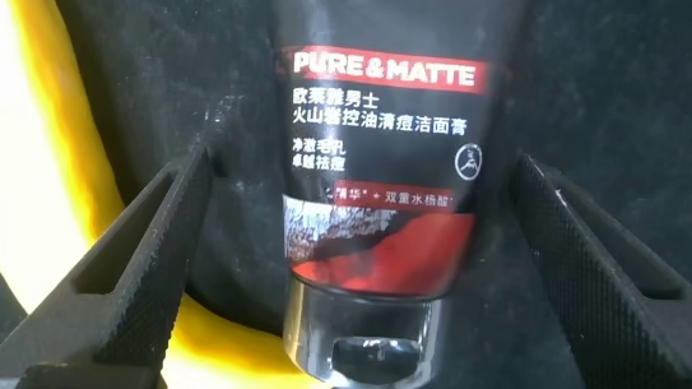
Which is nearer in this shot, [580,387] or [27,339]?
[27,339]

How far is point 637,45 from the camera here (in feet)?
0.383

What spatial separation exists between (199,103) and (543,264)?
0.105m

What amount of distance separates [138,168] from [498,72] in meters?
0.107

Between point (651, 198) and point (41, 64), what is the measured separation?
180 mm

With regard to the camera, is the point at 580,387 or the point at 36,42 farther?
the point at 580,387

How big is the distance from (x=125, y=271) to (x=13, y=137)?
0.049 metres

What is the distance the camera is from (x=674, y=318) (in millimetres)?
76

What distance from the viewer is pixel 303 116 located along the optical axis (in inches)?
3.80

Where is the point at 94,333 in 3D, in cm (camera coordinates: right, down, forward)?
(-4.3, 2.4, 6.9)

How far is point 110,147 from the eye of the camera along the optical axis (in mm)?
124

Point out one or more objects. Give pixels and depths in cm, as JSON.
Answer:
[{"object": "banana", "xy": [46, 144], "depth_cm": 9.8}]

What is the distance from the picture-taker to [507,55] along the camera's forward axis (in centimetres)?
9.9

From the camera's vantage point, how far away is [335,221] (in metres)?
0.097

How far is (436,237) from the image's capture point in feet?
0.323

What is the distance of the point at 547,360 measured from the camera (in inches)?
6.48

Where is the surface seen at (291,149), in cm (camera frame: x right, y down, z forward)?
(-1.3, -1.1, 10.0)

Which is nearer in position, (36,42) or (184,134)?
(36,42)
